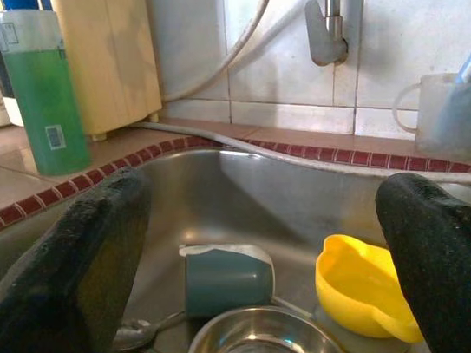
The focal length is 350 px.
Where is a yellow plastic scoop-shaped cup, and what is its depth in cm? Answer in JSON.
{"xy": [364, 287], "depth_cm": 38.4}
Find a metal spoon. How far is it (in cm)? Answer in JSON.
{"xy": [143, 332], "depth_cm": 38.4}
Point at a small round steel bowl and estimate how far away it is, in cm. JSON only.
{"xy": [264, 347], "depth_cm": 34.4}
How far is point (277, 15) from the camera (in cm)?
47.5
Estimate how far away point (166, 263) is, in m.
0.479
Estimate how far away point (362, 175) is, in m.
0.381
